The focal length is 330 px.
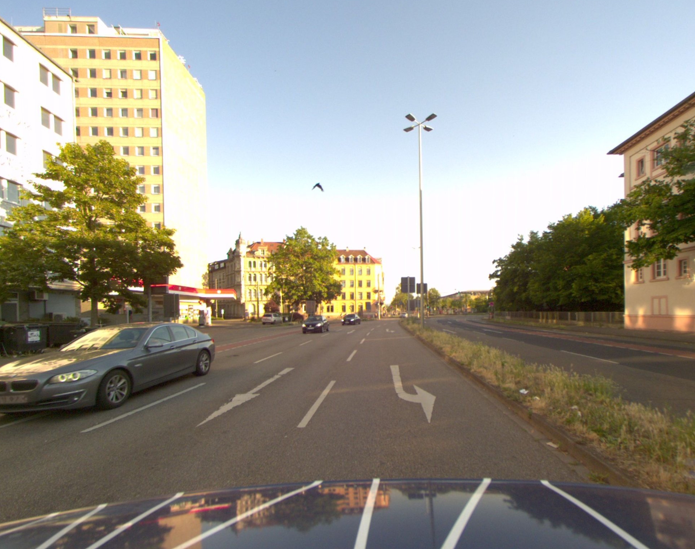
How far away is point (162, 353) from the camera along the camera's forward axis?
7277 mm

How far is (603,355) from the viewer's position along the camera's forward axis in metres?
10.5

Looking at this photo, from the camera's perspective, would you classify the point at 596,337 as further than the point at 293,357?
Yes

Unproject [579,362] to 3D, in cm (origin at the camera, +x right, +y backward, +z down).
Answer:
(707, -908, 267)

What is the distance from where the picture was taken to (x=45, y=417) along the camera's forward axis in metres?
5.16

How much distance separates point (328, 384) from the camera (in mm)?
7506

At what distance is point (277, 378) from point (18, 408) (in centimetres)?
456

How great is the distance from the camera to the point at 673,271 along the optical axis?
696 inches

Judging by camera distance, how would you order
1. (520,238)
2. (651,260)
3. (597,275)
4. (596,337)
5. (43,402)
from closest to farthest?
(43,402)
(651,260)
(596,337)
(597,275)
(520,238)

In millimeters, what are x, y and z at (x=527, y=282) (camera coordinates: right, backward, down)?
(21009, -36279, 923)

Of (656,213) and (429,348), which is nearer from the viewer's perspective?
(429,348)

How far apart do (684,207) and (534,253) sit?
21784mm

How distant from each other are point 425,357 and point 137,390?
815 centimetres

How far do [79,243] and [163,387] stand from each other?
12942 millimetres

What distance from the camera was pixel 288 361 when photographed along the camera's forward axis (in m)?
11.6

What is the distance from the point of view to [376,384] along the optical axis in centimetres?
724

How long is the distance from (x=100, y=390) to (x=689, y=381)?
38.4 ft

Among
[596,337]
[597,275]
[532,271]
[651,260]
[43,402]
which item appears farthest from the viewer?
[532,271]

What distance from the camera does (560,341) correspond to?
15.6m

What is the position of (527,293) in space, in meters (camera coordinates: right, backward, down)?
(20.48, -35.17, 2.15)

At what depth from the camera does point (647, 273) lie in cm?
1961

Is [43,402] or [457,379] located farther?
[457,379]

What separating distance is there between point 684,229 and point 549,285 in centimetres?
1619
